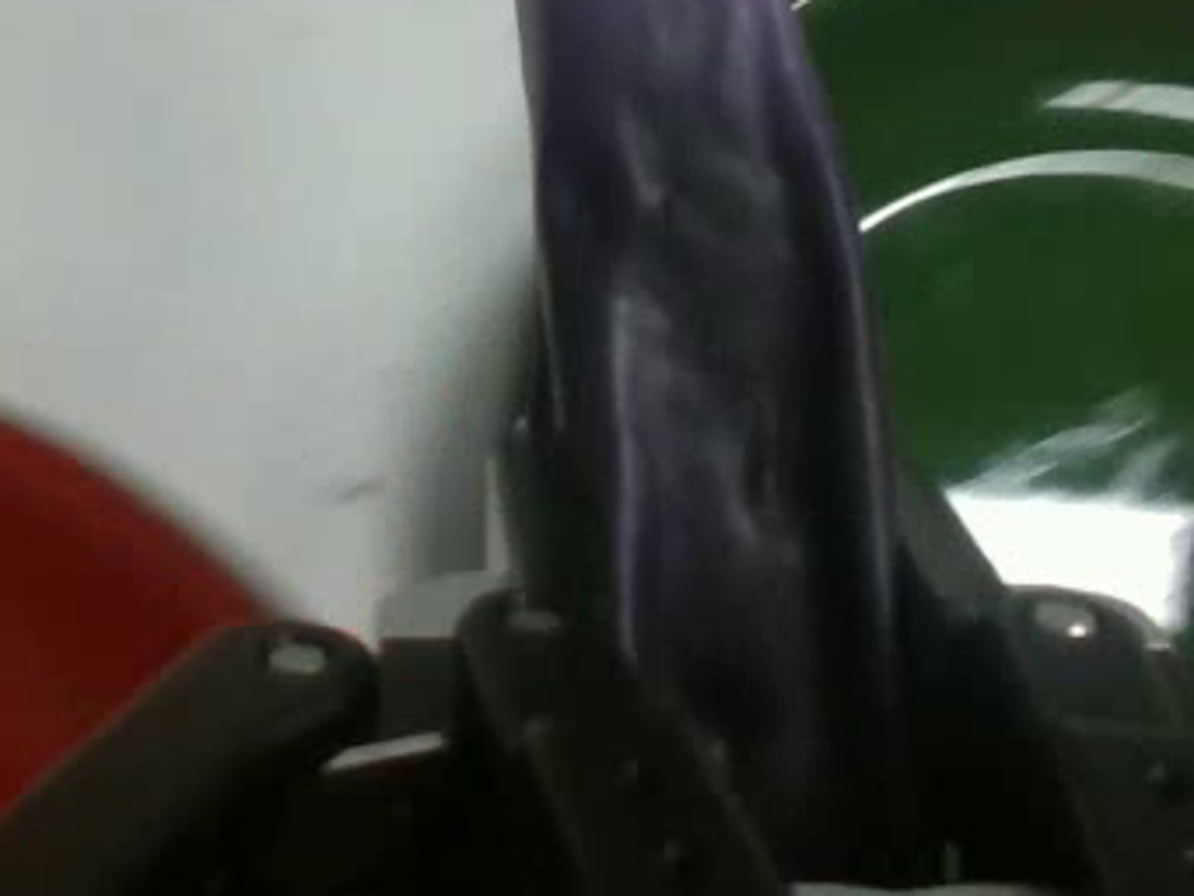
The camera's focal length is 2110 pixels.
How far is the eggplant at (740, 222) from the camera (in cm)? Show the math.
True size ≈ 2.4 cm
Edges: (542, 241), (848, 213)
Size in pixels = √((848 − 542)² + (241 − 213)²) = 307 px
Depth = focal length × true size ÷ size in pixels = 2110 × 2.4 ÷ 307 = 16.5 cm
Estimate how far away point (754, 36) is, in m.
0.166
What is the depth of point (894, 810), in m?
0.147
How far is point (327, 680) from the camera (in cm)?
13.2
